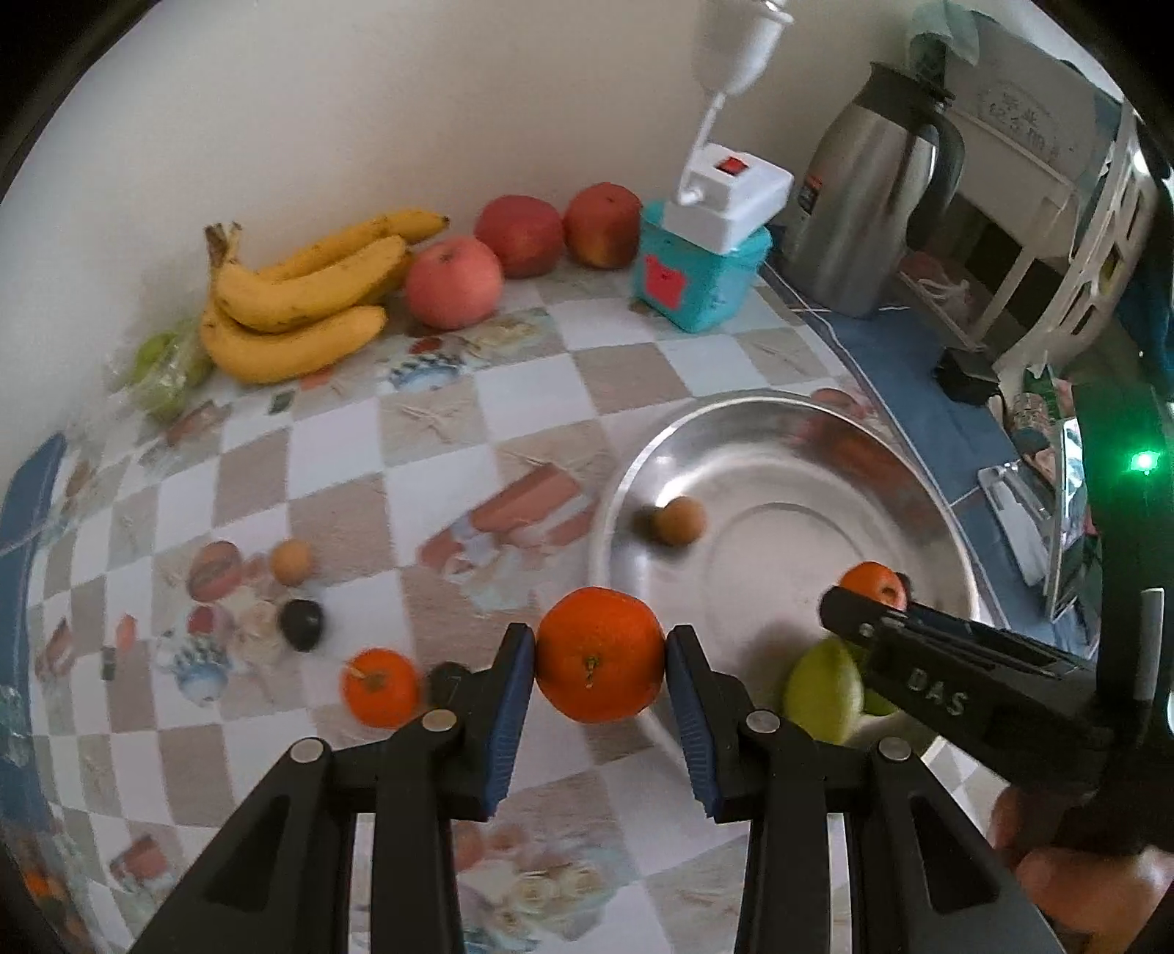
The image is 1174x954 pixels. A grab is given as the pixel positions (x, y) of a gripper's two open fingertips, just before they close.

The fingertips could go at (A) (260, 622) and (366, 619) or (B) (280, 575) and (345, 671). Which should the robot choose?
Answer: A

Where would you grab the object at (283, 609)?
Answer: [[293, 669], [327, 587]]

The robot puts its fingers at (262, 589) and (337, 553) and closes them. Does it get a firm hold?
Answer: Yes

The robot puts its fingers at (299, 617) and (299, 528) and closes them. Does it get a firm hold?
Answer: No

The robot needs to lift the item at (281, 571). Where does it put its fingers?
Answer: [[276, 602], [321, 532]]

